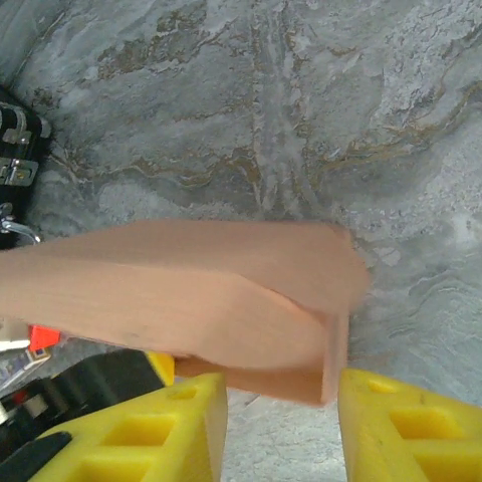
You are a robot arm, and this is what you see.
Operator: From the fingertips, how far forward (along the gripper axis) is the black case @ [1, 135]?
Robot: 27.1 centimetres
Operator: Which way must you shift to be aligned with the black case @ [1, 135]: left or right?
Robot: Left
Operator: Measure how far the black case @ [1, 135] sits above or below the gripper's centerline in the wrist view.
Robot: Up: 1.3 centimetres
